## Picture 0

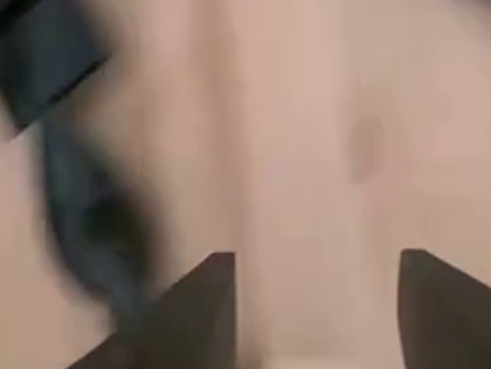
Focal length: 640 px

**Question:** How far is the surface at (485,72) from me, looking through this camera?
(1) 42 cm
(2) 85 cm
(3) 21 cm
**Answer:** (3) 21 cm

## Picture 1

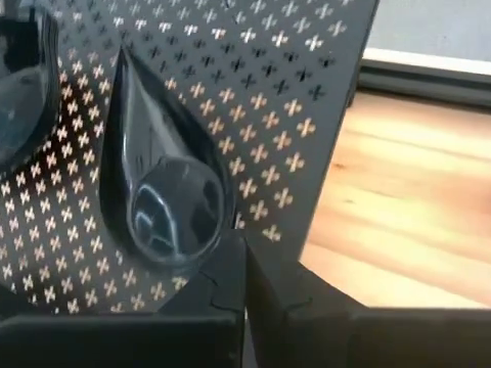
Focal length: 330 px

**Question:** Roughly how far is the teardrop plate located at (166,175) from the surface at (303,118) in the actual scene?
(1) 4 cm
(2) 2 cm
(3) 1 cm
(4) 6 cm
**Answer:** (4) 6 cm

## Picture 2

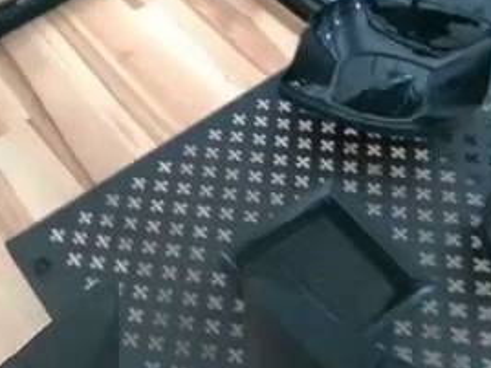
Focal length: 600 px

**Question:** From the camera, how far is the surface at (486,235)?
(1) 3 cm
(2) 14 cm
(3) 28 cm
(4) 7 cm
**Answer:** (3) 28 cm

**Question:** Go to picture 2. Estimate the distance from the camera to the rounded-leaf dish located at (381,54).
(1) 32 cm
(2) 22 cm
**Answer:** (1) 32 cm

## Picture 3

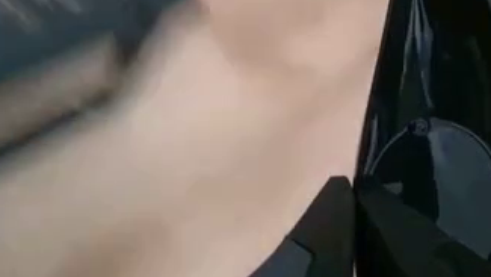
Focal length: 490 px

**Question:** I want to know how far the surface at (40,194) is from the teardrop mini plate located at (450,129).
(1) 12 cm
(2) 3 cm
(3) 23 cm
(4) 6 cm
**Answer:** (3) 23 cm

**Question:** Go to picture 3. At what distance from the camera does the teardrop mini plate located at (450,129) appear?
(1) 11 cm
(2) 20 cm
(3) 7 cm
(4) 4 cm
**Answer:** (1) 11 cm

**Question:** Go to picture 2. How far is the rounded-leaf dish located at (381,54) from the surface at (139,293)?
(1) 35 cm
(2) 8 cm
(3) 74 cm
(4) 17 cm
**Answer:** (4) 17 cm

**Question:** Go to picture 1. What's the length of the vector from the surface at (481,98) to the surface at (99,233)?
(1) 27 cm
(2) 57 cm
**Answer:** (1) 27 cm

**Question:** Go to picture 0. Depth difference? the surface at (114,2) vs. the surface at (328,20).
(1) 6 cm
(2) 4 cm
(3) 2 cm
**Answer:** (2) 4 cm

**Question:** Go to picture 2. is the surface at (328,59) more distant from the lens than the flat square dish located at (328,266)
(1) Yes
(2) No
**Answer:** (1) Yes

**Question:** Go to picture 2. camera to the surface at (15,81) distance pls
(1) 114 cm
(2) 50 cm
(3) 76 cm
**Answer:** (2) 50 cm

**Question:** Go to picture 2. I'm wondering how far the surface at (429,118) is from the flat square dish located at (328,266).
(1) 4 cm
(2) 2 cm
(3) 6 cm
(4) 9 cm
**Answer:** (4) 9 cm

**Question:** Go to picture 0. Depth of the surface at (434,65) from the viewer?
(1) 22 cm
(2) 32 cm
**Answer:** (1) 22 cm

